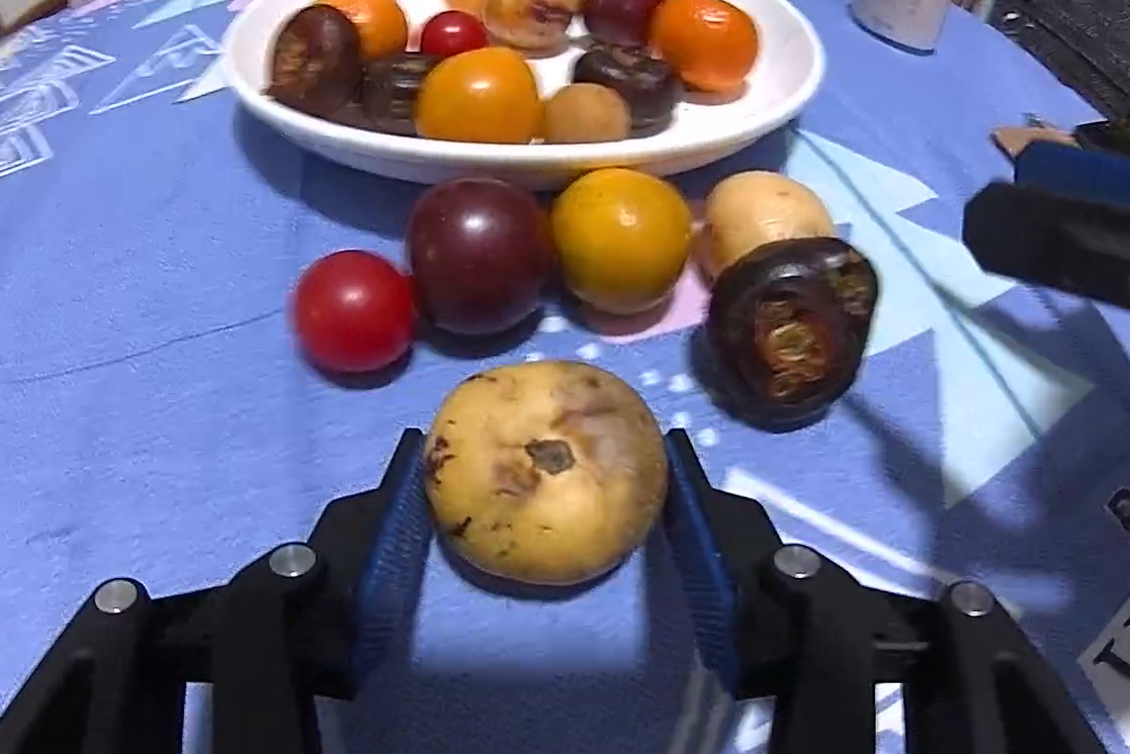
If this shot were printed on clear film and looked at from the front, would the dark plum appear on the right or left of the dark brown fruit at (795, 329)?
left
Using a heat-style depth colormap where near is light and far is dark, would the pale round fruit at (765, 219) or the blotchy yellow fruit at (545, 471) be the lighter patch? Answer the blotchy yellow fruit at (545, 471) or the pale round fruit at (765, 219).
the blotchy yellow fruit
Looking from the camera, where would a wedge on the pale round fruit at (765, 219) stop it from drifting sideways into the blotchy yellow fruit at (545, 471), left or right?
left
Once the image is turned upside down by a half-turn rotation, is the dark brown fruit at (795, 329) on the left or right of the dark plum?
left
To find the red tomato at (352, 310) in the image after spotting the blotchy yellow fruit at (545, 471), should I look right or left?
left
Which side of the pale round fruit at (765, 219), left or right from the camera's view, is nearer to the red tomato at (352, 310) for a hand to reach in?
left
